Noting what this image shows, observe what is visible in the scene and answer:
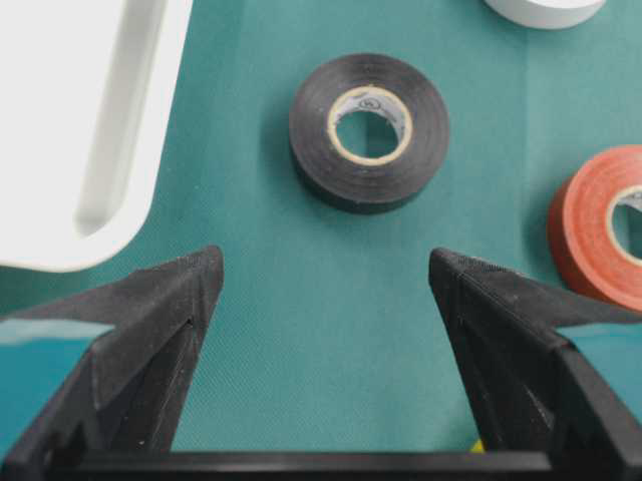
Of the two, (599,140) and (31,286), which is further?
(599,140)

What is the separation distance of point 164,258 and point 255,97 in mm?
85

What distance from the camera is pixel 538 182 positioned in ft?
0.960

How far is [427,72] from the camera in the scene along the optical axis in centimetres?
30.3

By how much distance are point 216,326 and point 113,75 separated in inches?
4.92

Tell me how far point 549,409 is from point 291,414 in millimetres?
171

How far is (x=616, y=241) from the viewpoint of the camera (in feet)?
0.944

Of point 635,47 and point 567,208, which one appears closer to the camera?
point 567,208

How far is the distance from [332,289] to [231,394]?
0.061 m

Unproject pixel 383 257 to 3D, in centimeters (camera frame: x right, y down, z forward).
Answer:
(3.2, 0.9, 27.9)

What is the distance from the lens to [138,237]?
0.273 metres

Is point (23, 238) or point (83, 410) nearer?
point (83, 410)

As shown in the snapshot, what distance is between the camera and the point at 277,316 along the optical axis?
0.269 m

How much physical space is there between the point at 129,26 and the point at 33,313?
21.9cm

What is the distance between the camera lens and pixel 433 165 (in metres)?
0.273

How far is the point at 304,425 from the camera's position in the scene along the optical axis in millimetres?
258

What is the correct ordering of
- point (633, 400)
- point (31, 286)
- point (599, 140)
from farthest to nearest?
1. point (599, 140)
2. point (31, 286)
3. point (633, 400)

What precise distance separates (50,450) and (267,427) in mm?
175

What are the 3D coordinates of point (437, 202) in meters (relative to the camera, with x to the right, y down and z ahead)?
(0.057, -0.015, 0.287)

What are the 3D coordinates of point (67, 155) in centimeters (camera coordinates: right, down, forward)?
(-10.7, -3.6, 28.1)

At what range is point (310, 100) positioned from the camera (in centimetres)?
27.7

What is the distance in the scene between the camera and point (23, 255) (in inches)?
9.08

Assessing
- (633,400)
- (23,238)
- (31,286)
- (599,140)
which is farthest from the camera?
(599,140)
